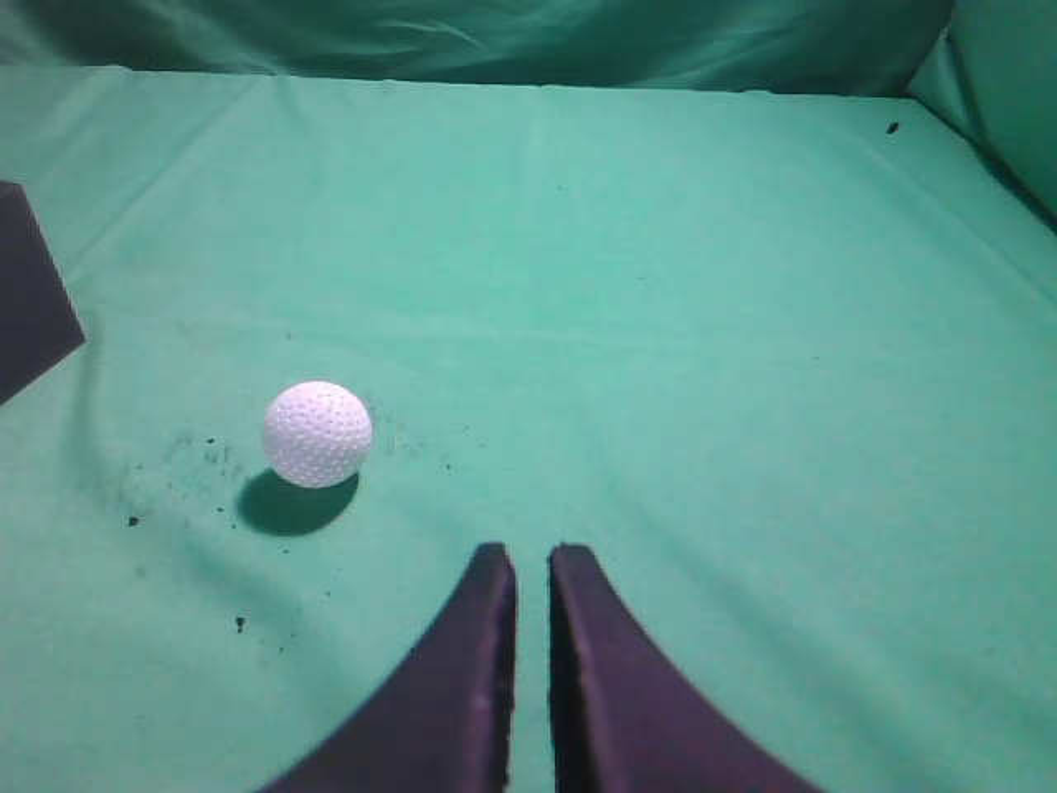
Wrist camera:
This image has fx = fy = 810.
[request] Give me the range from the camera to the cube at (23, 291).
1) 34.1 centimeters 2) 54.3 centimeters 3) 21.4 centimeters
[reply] 1)
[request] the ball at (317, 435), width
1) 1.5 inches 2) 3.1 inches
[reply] 1)
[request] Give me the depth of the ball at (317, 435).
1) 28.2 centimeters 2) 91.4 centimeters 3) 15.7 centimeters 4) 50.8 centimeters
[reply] 1)
